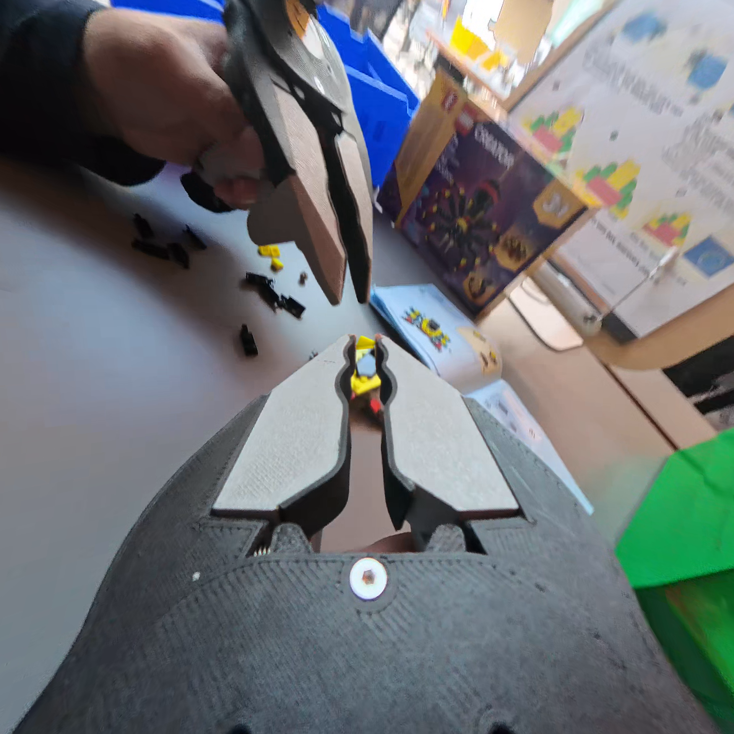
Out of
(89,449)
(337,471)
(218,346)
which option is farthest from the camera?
(218,346)

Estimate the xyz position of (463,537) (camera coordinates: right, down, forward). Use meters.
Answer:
(0.019, 0.033, 0.060)

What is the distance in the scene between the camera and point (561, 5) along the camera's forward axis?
9.160ft

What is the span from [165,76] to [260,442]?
8.16 inches

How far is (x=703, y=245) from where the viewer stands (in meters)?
0.283

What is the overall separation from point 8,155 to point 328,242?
24.0 cm

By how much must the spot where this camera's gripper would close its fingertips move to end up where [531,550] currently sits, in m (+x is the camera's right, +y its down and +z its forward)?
(0.031, 0.048, -0.095)

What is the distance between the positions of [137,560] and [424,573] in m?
0.051

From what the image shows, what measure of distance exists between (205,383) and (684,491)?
0.399 meters

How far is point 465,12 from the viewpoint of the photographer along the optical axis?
11.431 ft

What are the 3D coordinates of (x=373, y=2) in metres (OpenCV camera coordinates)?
(0.023, -1.340, 1.132)

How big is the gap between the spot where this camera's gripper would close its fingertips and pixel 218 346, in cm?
10.7

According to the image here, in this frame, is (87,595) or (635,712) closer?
(635,712)

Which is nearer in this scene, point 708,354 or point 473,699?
point 473,699

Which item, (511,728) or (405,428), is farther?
(405,428)

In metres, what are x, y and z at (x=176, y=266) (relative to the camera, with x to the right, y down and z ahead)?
(-0.135, -0.071, 0.219)

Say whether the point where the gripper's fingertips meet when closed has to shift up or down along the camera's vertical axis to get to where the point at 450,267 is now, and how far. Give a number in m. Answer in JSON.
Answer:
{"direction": "up", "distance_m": 0.099}

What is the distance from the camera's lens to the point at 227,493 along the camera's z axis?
0.067 meters

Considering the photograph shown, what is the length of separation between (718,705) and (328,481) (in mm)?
274

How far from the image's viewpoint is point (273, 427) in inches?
3.30

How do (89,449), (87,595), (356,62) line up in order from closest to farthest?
(87,595)
(89,449)
(356,62)

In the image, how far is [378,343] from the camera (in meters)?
0.126

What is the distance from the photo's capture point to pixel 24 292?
16.8cm

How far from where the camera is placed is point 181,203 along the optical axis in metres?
0.252

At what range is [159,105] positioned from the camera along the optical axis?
17.5 cm

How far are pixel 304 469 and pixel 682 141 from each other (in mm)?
446

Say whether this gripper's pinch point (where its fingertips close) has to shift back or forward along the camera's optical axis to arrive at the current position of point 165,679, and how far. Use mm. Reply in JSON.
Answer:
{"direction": "back", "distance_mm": 113}
